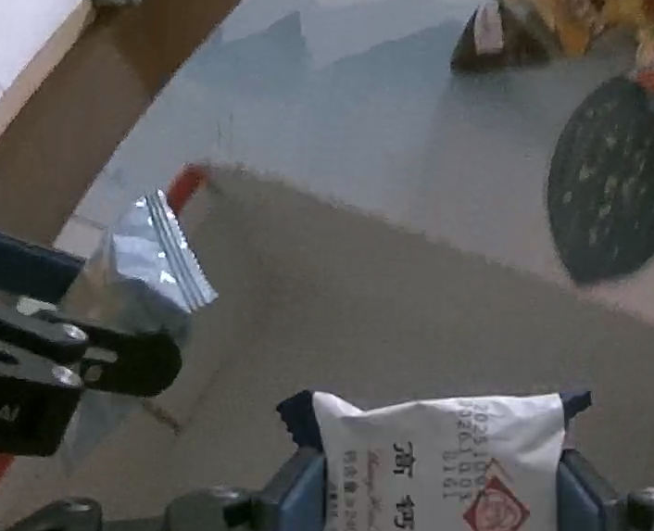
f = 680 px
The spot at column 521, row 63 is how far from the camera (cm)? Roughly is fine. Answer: 43 cm
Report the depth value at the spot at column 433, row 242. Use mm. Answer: 248 mm
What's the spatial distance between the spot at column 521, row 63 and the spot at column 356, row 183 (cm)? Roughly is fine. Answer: 14 cm
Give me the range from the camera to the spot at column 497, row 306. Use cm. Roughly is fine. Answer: 26 cm
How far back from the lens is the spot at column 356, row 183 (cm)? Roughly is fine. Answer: 42 cm
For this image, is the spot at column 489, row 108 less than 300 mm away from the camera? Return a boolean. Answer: false
